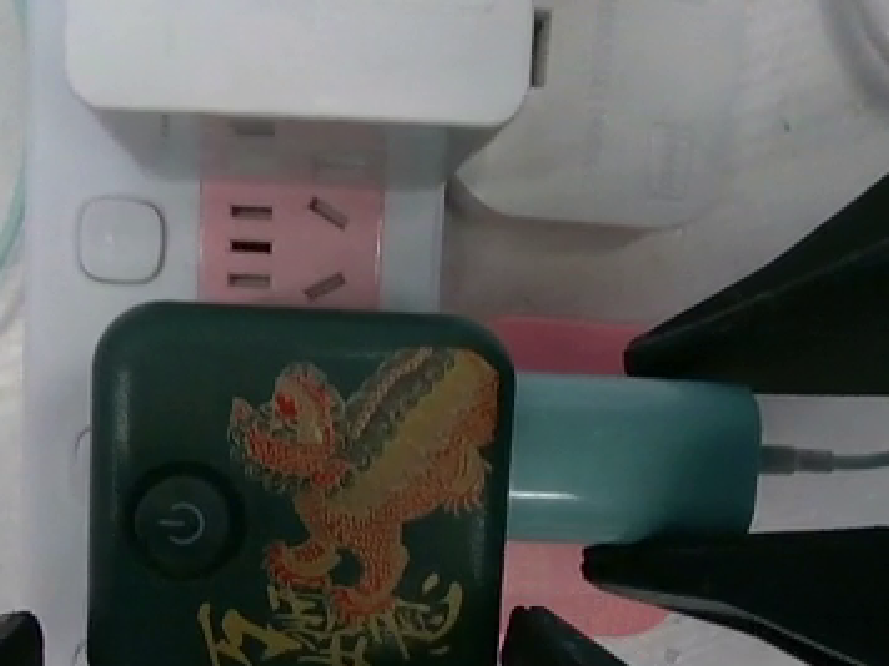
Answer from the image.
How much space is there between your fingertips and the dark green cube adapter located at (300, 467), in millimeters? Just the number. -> 32
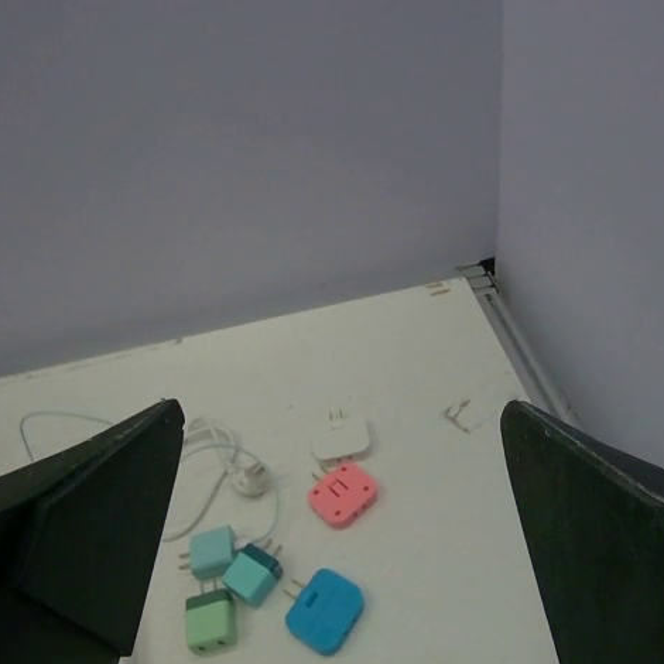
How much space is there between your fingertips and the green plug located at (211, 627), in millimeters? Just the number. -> 434
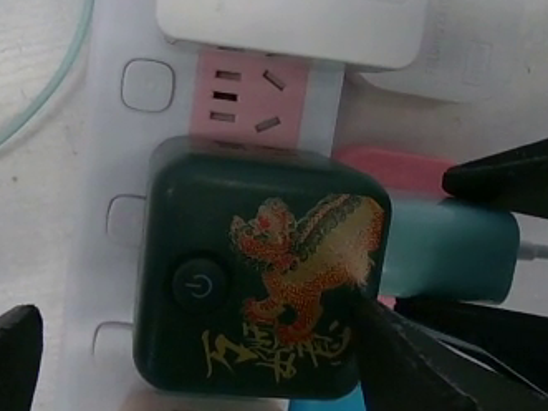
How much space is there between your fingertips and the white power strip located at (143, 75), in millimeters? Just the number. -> 79
